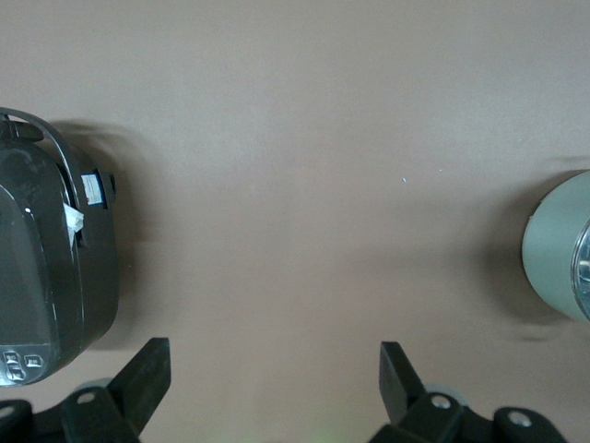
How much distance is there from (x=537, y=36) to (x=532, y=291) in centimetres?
41.4

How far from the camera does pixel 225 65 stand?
1.891ft

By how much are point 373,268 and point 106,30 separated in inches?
23.31

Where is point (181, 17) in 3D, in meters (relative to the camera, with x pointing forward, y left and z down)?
(0.567, 0.187, -0.332)

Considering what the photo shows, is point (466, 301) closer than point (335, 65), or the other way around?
point (335, 65)

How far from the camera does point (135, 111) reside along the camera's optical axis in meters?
0.595

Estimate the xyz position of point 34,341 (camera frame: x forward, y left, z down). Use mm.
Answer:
(466, 346, 153)

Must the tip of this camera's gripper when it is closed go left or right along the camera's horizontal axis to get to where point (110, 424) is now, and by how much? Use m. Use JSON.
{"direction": "left", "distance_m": 0.037}

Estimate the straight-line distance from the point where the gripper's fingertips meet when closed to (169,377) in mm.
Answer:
52

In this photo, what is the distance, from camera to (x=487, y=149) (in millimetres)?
581

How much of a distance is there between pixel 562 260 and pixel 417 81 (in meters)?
0.338

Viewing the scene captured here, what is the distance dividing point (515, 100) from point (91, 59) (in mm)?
692

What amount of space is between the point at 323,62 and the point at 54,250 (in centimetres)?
47.4

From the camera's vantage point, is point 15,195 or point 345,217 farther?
point 345,217

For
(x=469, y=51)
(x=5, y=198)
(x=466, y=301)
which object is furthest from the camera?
(x=466, y=301)

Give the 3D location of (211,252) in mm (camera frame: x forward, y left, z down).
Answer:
(631, 152, 48)

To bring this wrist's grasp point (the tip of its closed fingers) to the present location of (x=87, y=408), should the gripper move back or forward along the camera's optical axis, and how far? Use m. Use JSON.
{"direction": "back", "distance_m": 0.065}

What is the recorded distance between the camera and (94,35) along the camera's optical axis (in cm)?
57.7

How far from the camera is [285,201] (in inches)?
24.00

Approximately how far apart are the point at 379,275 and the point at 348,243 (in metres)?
0.080

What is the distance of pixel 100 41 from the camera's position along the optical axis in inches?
22.77

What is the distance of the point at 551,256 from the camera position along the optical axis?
511 mm

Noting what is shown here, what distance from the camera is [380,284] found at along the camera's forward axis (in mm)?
627

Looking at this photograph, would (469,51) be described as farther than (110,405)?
Yes

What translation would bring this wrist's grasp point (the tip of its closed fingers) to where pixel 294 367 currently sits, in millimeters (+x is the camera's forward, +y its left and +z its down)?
(496, -4, 201)

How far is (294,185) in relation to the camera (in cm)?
60.4

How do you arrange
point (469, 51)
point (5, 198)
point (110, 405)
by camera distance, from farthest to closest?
1. point (469, 51)
2. point (5, 198)
3. point (110, 405)
